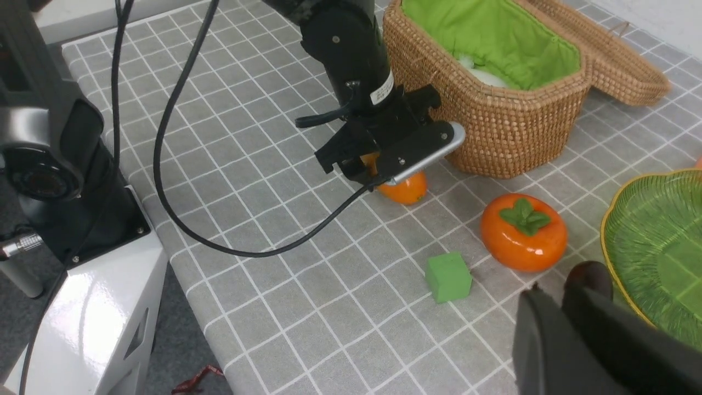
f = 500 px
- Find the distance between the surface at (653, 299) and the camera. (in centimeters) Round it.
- About 51 centimeters from the camera.
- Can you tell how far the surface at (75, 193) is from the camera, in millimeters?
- I'd say 467 millimeters.
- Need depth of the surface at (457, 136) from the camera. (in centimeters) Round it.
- Close to 46 centimeters.
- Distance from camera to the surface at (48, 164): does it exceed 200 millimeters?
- yes
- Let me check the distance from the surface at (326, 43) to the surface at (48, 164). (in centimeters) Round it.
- Around 26 centimeters, point to point.
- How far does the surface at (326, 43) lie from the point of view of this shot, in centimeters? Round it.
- 41 centimeters from the camera.
